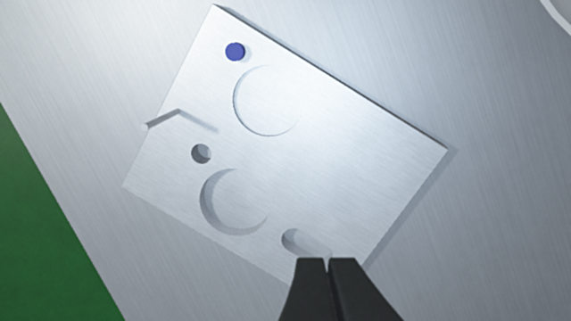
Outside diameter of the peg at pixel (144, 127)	0.4 cm
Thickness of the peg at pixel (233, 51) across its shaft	1.2 cm
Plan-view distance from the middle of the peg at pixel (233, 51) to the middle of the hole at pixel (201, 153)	7.7 cm
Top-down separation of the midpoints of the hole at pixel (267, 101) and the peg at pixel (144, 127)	6.5 cm
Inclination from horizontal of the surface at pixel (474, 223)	0 degrees
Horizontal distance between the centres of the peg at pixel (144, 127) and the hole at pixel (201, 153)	3.4 cm
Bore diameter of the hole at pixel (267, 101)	4.9 cm
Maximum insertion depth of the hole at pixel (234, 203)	1.3 cm
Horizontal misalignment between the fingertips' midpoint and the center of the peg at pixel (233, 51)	7.6 cm
